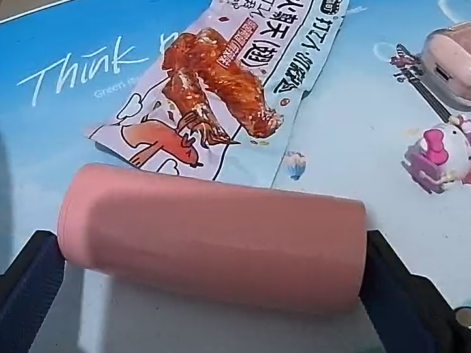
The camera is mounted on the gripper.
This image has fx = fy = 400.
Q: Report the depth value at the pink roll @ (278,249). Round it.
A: 4 in
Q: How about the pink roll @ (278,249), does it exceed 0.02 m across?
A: Yes
